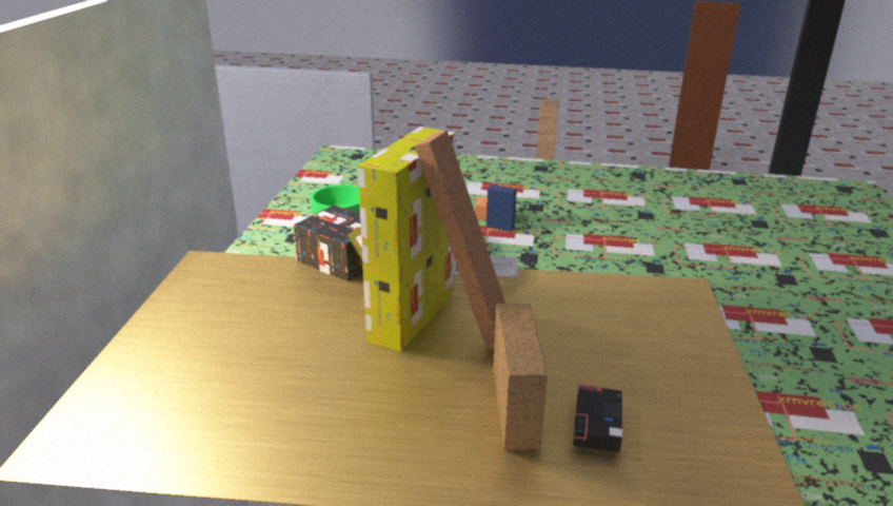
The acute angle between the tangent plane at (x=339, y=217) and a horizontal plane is 0°.
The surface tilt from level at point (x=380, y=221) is 90°.
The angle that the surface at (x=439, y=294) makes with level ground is 90°.
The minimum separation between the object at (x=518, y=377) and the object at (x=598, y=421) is 2.9cm.
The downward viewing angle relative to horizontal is 28°.
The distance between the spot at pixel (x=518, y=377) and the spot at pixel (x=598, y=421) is 9.8cm.
